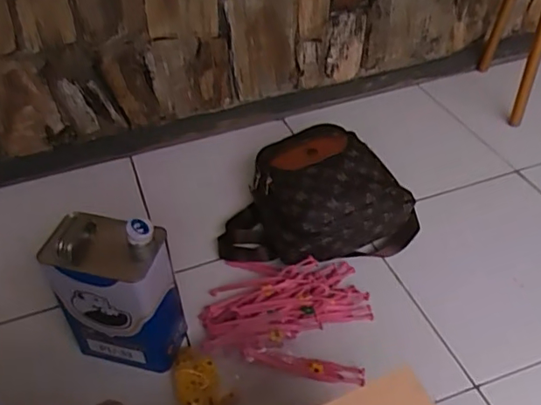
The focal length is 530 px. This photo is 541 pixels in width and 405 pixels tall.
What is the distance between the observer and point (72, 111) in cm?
110.3

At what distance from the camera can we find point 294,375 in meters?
0.827

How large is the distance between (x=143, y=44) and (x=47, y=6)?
0.643 feet

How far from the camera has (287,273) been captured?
0.915 meters

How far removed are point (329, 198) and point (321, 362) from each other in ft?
0.897

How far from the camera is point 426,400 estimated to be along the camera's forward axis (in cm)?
53.0

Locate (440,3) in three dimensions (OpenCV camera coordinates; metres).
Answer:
(0.405, -0.476, 1.290)

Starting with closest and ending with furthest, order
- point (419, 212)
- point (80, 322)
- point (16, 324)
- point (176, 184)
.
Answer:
point (80, 322) → point (16, 324) → point (419, 212) → point (176, 184)

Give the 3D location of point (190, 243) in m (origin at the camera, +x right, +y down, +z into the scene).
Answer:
(-0.161, 0.081, 1.055)

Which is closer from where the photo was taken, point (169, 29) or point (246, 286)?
point (246, 286)

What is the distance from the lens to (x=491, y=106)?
140.3cm

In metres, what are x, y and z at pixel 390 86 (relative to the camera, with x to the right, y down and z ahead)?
(0.305, -0.295, 1.376)

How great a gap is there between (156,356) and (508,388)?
540 mm

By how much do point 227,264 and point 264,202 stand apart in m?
0.138

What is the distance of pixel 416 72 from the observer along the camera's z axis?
1.388 meters

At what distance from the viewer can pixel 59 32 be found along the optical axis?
1.008 metres

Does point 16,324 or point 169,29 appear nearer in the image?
point 16,324

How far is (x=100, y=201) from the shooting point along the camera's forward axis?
1.162 m

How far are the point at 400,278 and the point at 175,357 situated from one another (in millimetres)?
424

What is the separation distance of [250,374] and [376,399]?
12.75 inches

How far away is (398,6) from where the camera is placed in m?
1.251

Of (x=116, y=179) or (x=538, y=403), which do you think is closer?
(x=538, y=403)

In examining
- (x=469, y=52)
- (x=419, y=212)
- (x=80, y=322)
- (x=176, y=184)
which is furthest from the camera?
(x=469, y=52)
